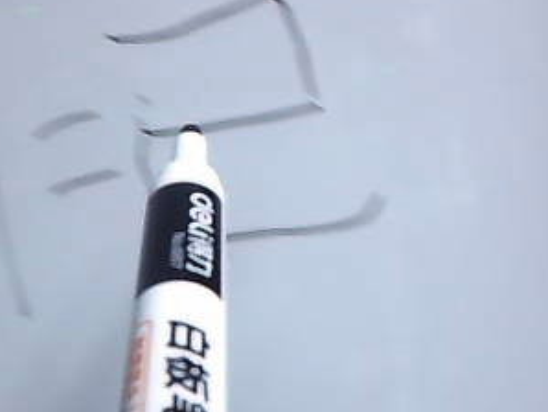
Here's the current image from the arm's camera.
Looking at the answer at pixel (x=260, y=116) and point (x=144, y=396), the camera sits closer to point (x=144, y=396).
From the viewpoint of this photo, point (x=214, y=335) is 125 mm away.
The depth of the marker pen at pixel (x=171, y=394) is 111 mm.
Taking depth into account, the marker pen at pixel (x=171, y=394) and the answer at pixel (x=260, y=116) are 266 mm apart.
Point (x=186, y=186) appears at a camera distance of 156 mm.
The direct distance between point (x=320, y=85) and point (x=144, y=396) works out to 265 mm.
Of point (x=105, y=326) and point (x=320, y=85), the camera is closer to point (x=320, y=85).
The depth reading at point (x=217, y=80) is 366 mm.
